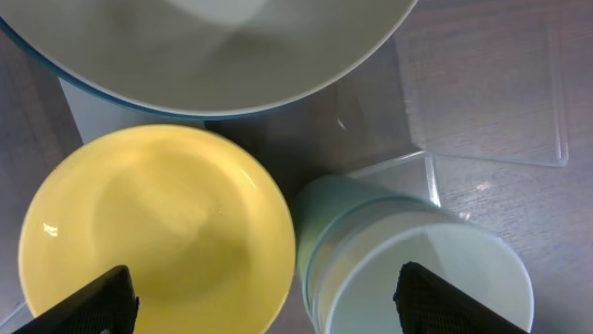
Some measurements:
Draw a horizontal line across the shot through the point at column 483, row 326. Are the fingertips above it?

Yes

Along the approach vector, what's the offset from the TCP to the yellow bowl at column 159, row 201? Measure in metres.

0.09m

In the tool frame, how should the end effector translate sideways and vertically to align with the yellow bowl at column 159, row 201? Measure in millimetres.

Left by 58mm; down by 33mm

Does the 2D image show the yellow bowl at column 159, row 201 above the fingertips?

Yes

